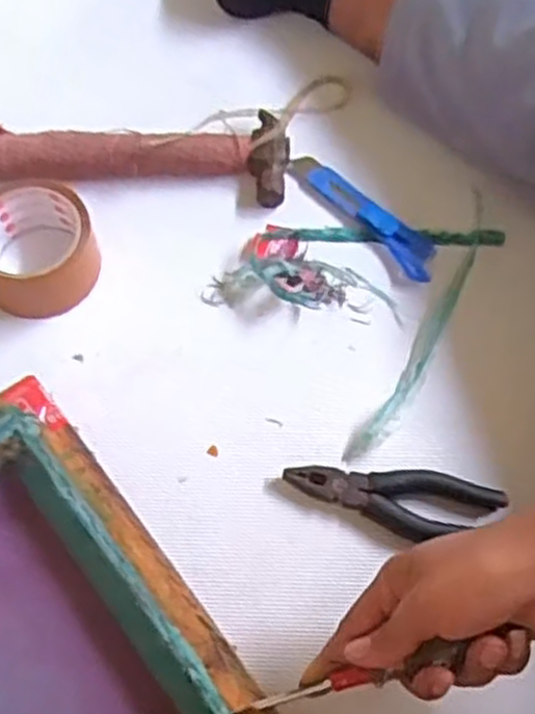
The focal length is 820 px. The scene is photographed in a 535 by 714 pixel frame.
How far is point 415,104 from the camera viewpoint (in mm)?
668

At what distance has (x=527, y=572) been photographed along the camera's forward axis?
0.41m

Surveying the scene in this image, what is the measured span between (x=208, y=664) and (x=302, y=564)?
3.85 inches

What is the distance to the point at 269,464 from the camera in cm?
57.9

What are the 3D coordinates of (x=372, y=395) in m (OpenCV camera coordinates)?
(0.076, 0.029, 0.602)

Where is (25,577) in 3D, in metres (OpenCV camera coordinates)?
(-0.163, 0.148, 0.530)

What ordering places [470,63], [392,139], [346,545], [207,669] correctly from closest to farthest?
[207,669]
[346,545]
[470,63]
[392,139]

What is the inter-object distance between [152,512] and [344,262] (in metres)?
0.24

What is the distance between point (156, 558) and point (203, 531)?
0.164 feet

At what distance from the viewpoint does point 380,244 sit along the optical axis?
0.65 m

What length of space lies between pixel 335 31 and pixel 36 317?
36.1 cm

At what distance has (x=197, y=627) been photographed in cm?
49.6

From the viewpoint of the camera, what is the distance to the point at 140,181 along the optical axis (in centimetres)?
67.5

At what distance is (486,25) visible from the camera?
2.042 feet

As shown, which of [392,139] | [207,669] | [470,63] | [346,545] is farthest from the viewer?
[392,139]

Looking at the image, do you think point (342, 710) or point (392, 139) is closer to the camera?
point (342, 710)

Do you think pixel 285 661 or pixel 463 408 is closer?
pixel 285 661

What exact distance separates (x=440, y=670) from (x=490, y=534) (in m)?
0.09

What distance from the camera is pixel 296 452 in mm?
585

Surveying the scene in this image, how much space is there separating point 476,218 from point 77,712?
1.573 feet

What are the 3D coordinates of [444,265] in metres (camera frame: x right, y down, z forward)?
(0.133, -0.068, 0.641)

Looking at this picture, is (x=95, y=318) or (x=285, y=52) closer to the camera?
(x=95, y=318)

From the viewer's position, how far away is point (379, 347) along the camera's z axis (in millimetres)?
617
